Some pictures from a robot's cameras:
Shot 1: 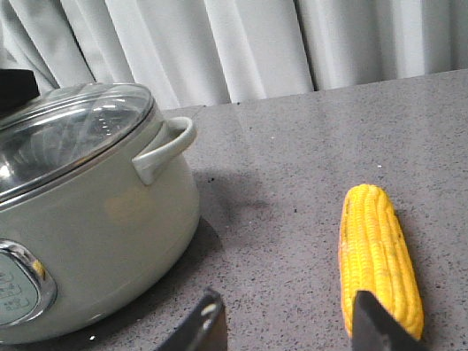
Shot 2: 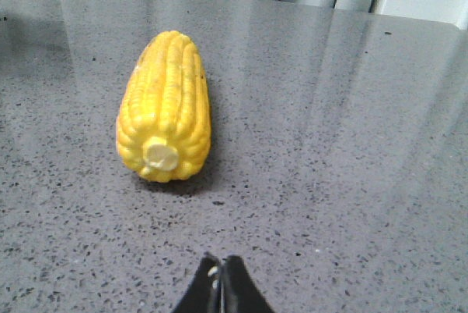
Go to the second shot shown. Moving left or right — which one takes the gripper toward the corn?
left
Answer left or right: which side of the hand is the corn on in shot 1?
right
